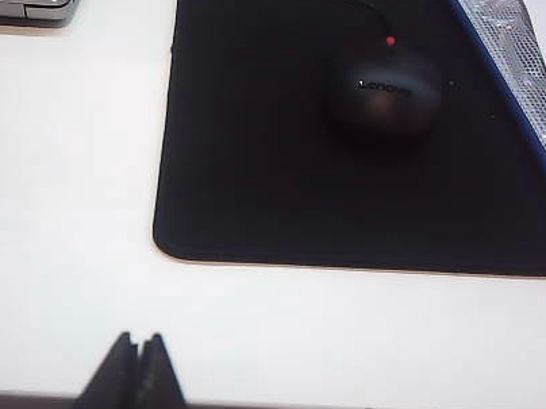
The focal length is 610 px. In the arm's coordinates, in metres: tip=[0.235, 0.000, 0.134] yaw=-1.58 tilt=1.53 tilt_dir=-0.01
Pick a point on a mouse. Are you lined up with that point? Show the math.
Mouse: at (383, 85)
Going straight down, the gripper lands: below the image
Error right in the image ≈ 0.103 m
Error up in the image ≈ 0.219 m
Image right, in the arm's axes = (cos(yaw), sin(yaw)) = (cos(-1.58), sin(-1.58)) = (-0.009, -1.000)
Image up, in the arm's axes = (-sin(yaw), cos(yaw)) = (1.000, -0.009)
Move = error right × image right + error up × image up = 0.103 × (-0.009, -1.000) + 0.219 × (1.000, -0.009) = (0.218, -0.105) m
Target = tip + move = (0.235, 0.000) + (0.218, -0.105) = (0.453, -0.105) m
Length of the move = √(0.218² + (-0.105)²) = 0.242 m
Lined up (within 0.02 m)? 0.242 ≥ 0.02, so no
